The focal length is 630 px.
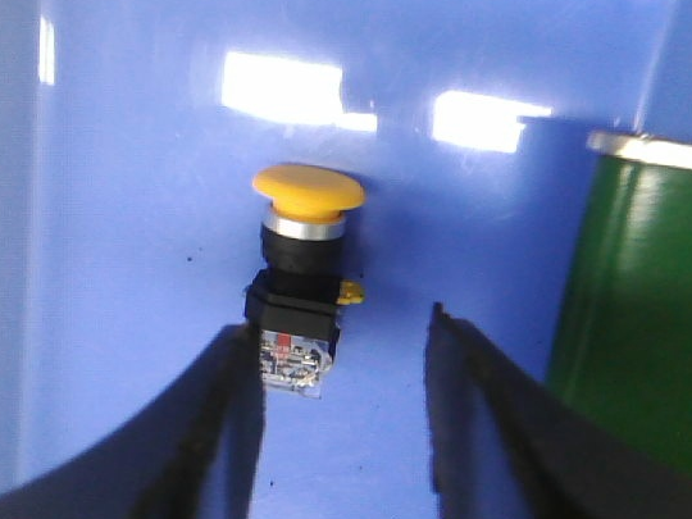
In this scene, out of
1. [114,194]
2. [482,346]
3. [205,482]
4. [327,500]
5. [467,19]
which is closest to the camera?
[205,482]

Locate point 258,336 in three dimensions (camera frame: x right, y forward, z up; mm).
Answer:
(-17, 125, -15)

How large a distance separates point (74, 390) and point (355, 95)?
0.532 feet

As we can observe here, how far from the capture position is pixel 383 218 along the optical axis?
229 millimetres

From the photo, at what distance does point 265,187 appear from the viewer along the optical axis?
0.642 feet

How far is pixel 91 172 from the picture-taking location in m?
0.232

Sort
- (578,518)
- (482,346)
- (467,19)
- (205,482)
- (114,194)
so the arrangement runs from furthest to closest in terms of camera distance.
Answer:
(114,194) → (467,19) → (482,346) → (205,482) → (578,518)

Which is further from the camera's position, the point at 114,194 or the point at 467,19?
the point at 114,194

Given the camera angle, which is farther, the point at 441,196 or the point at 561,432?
the point at 441,196

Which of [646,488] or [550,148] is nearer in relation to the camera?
[646,488]

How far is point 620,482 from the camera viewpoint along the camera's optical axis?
0.234 feet

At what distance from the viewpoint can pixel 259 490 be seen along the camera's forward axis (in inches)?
10.62

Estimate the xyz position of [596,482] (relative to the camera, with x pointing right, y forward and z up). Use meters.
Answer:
(0.027, 0.071, -0.024)

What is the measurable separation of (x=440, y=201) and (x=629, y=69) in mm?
74

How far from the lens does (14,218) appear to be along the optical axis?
0.755 feet

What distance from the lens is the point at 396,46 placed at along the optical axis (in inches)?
8.28

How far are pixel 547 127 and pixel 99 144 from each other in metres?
0.160

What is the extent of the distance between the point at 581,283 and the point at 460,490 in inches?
3.24

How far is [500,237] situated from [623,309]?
65mm

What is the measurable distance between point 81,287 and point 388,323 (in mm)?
120

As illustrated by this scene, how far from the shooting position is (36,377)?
0.253 m

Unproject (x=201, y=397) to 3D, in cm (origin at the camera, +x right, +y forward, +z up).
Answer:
(-2.1, 9.2, -2.0)

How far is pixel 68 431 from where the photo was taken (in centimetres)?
26.4
